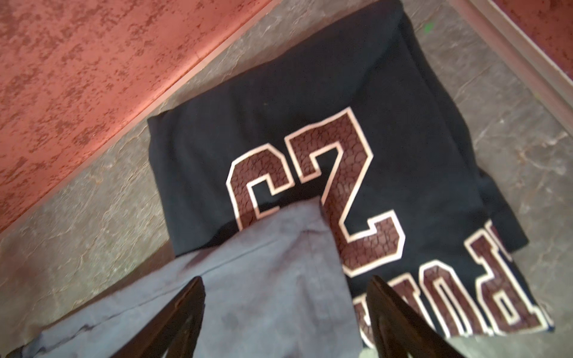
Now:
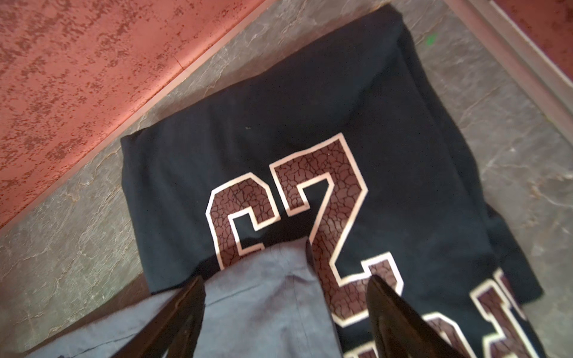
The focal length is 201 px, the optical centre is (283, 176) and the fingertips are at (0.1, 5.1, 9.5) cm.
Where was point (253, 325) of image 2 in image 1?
[271, 276]
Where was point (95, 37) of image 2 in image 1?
[127, 27]
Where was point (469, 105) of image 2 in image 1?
[463, 83]
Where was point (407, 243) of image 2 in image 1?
[408, 202]
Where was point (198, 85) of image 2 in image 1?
[215, 73]
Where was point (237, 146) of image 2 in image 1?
[255, 121]
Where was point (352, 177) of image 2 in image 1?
[359, 145]
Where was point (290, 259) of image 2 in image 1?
[305, 214]
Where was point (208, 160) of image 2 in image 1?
[229, 135]
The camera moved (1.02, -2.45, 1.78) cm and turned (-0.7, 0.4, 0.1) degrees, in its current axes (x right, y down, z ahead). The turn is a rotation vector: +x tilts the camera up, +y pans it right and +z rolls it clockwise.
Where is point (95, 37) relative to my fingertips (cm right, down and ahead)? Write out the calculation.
Same point in image 1: (127, 27)
Lens distortion: small
Corrected for the turn = (127, 27) rotated by (0.7, -0.4, -0.1) degrees = (123, 23)
Disparity in x = 123 - 95 = 28 px
Pixels from centre = 123 - 283 = -160 px
Depth = (focal length · move right - pixels from centre · move ahead) / disparity = (201 · 1.02 - (-160) · 1.78) / 28 = (205.02 - (-284.8)) / 28 = 489.82 / 28 = 17.5 cm
Right of the camera ≈ -16.4 cm
Down from the camera ≈ -11.4 cm
From the fingertips = (right, down, depth) - fingertips = (-16.4, -11.4, 17.5) - (0.1, 5.1, 9.5) = (-16.5, -16.5, 8.0) cm
Would the fingertips close on that exact spot? no
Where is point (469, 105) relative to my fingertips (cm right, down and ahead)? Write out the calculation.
Same point in image 1: (463, 83)
Lens distortion: small, but non-square pixels can throw off triangulation
Depth by eye ≈ 14.5 cm
Right of the camera ≈ 13.5 cm
Down from the camera ≈ -4.8 cm
From the fingertips = (right, down, depth) - fingertips = (13.5, -4.8, 14.5) - (0.1, 5.1, 9.5) = (13.4, -9.9, 5.0) cm
Would the fingertips close on that exact spot? no
